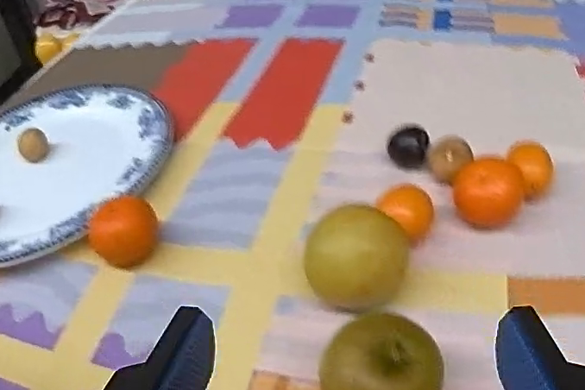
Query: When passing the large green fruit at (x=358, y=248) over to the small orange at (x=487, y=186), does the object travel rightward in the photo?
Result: yes
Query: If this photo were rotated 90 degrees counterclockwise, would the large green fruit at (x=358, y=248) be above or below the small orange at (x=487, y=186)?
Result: below
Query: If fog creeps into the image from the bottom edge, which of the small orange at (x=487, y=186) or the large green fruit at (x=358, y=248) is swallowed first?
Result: the large green fruit
